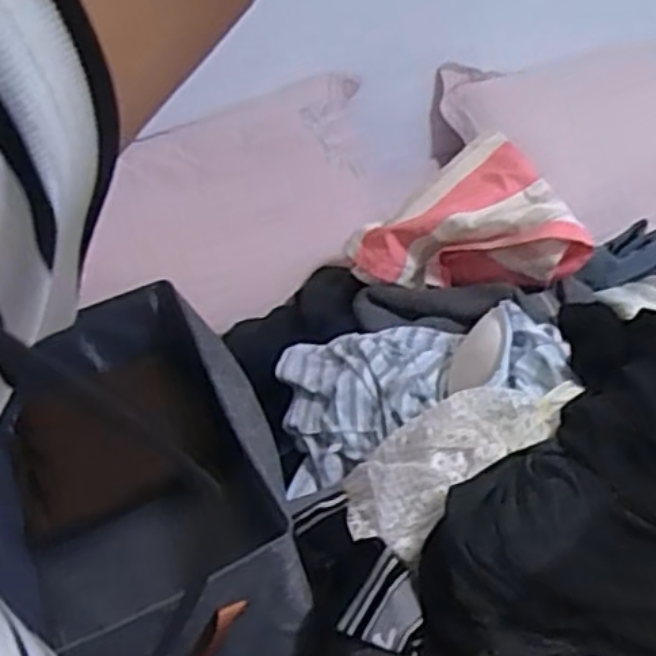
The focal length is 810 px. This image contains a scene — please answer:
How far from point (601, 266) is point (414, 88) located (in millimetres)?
641

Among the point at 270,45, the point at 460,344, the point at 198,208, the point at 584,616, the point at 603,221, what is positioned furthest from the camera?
the point at 603,221

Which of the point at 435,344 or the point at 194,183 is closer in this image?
the point at 435,344

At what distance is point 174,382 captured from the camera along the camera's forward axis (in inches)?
42.67

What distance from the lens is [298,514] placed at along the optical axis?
941 mm

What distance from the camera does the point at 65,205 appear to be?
0.487 feet

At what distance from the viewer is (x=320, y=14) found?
136.1cm

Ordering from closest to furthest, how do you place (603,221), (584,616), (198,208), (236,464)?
(584,616) → (236,464) → (198,208) → (603,221)

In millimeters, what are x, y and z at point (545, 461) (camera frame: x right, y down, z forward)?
(208, 127, 783)

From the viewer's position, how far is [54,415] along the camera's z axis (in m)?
1.100

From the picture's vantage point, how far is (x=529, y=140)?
1.513 meters

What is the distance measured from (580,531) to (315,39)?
3.242 ft

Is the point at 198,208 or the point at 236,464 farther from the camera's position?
the point at 198,208

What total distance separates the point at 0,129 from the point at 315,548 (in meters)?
0.797

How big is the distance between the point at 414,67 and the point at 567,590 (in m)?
1.126

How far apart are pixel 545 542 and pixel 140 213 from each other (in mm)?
724

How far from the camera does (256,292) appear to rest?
3.875ft

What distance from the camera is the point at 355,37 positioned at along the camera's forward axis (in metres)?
1.429

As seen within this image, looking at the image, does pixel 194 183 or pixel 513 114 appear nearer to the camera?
pixel 194 183

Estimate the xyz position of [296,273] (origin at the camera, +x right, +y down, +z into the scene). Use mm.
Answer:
(-47, -81, 1195)

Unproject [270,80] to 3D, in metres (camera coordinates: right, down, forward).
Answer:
(-0.104, -0.446, 1.452)

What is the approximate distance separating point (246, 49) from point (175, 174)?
1.089 ft

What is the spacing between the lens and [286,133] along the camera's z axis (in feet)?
4.082
